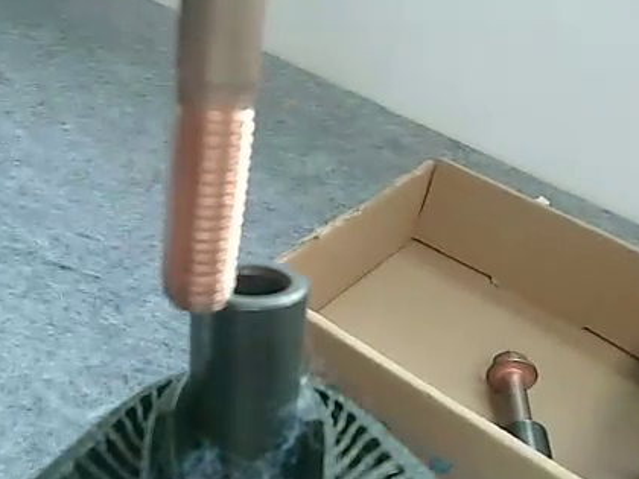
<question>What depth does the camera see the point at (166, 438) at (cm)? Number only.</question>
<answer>10.6</answer>
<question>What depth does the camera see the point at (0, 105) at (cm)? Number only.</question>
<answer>43.8</answer>
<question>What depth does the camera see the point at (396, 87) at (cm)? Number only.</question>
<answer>53.1</answer>
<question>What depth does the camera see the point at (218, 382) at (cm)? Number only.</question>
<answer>10.3</answer>
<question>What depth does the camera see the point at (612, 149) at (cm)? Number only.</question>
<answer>45.0</answer>
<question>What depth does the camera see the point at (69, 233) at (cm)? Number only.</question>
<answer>34.1</answer>
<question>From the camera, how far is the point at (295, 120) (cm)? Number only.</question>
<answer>49.6</answer>
